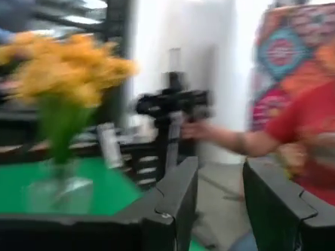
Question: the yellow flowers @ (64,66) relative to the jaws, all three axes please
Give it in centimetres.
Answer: left: 15.1, up: 2.6, forward: 17.0

